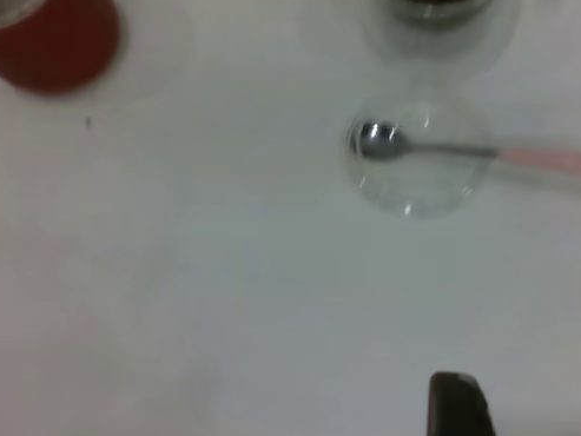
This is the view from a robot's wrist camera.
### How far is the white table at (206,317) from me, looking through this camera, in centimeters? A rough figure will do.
Approx. 43 centimeters.

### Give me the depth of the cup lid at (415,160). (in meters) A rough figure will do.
Approx. 0.44 meters.

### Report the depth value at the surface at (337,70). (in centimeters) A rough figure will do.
Approx. 47 centimeters.

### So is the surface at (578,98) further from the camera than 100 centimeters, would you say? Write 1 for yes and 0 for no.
0

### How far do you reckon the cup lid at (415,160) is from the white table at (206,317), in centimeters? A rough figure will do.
Approx. 16 centimeters.

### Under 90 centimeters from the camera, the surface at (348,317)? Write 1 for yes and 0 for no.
1

